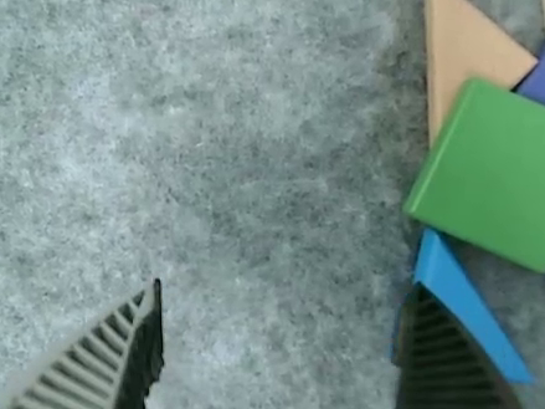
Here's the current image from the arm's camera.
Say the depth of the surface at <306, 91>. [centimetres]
14.9

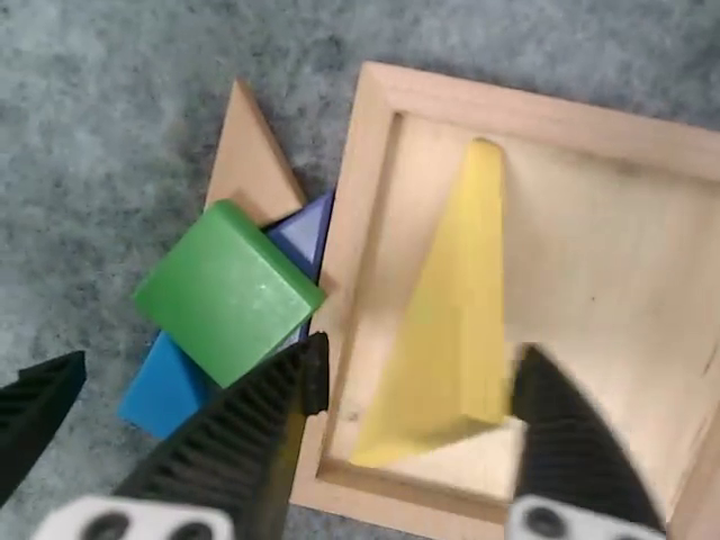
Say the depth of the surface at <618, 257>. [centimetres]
13.6

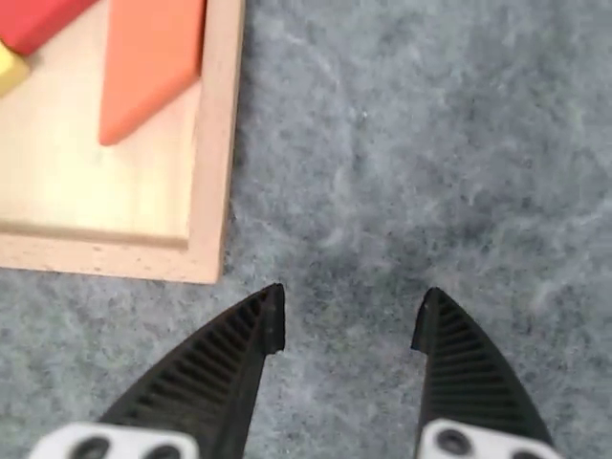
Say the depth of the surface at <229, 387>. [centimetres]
9.0

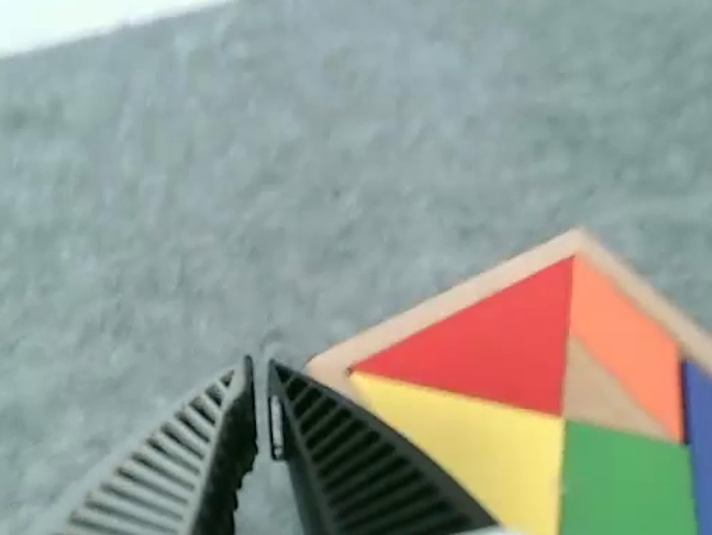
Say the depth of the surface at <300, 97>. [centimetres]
29.3

